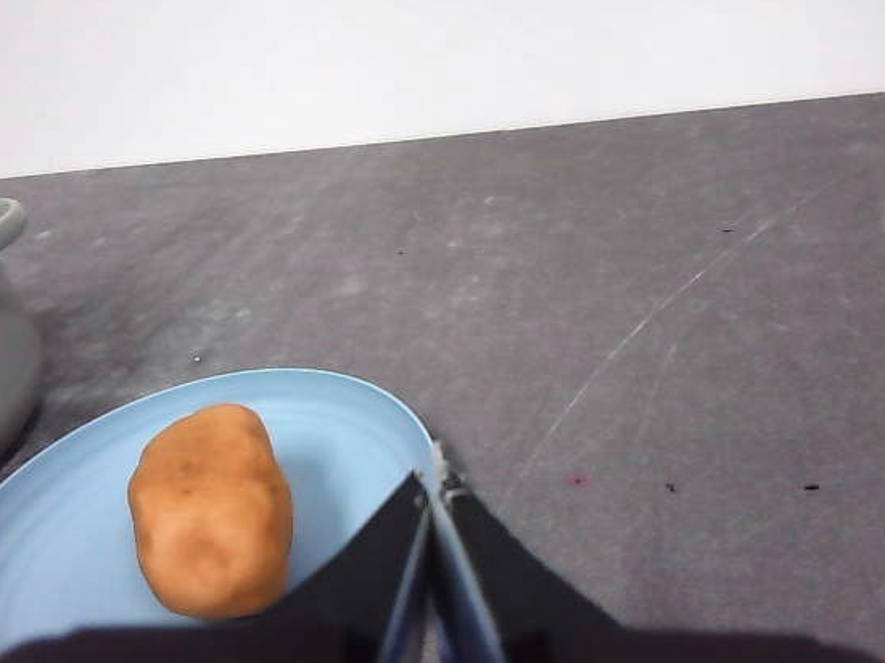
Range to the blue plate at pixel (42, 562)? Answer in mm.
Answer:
302 mm, roughly.
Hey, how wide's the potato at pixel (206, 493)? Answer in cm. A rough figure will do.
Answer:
It's about 5 cm across.
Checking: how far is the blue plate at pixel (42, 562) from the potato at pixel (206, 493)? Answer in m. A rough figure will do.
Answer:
I'd say 0.11 m.
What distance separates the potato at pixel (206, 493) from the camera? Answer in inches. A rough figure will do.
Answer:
Looks like 10 in.
